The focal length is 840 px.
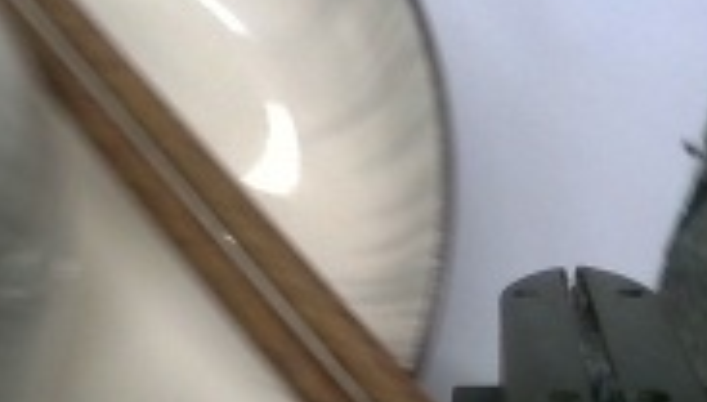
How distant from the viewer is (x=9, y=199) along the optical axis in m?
0.110

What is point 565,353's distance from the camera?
8.6 centimetres

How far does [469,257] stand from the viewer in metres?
0.158

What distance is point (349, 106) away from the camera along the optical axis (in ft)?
0.499

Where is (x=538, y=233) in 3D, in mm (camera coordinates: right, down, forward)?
(36, 6, 158)

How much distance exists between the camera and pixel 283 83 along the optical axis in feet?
0.525

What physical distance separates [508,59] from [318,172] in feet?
0.152

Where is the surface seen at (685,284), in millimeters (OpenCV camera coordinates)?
(321, 79, 770)

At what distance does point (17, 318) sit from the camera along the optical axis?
0.116 metres

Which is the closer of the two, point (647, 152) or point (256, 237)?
point (256, 237)

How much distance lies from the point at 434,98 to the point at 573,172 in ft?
0.129

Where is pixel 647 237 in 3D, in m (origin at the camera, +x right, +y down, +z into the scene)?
(0.056, 0.007, 0.155)

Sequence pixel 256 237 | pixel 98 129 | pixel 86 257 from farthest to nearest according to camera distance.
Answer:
pixel 86 257 > pixel 98 129 > pixel 256 237

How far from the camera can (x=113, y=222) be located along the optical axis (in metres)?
0.158

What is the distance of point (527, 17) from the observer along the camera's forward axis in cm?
17.2

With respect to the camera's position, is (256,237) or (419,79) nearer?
(256,237)

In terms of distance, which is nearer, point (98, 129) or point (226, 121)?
point (98, 129)

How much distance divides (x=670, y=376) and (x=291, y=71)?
0.330 ft

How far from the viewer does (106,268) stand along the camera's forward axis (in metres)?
0.156

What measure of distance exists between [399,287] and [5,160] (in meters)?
0.058

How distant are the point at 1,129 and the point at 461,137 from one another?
84 mm

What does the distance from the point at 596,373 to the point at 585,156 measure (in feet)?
0.281

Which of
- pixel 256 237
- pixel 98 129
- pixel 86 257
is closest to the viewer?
pixel 256 237
